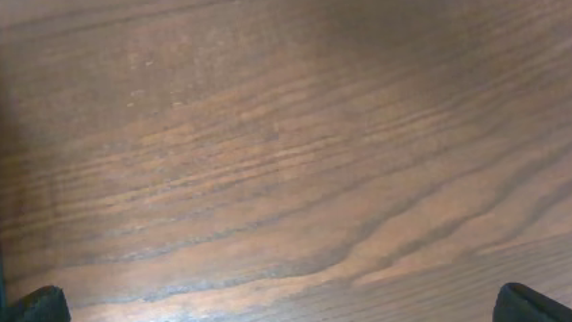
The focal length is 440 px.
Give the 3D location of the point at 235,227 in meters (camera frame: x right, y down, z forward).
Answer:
(-0.031, 0.041, 0.267)

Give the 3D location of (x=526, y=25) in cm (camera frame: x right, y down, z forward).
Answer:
(15.2, -8.6, 28.0)

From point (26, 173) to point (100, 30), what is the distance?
0.102 metres

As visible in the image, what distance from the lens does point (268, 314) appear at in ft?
0.863

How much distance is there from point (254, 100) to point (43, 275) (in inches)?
6.64

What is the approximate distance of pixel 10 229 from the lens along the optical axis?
267mm

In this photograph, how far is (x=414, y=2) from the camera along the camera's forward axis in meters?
0.281

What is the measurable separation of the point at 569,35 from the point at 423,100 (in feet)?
0.337

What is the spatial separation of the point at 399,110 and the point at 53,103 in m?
0.218

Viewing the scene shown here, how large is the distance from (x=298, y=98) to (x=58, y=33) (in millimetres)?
160

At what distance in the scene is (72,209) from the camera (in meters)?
0.268

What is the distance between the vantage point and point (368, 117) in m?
0.274

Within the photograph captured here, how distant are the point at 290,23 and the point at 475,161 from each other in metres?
0.144

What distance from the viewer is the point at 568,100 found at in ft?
0.904

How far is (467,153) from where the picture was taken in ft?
0.893

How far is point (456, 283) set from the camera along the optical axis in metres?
0.265

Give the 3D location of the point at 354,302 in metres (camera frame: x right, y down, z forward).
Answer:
(0.041, 0.085, 0.264)

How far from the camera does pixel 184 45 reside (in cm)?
27.7
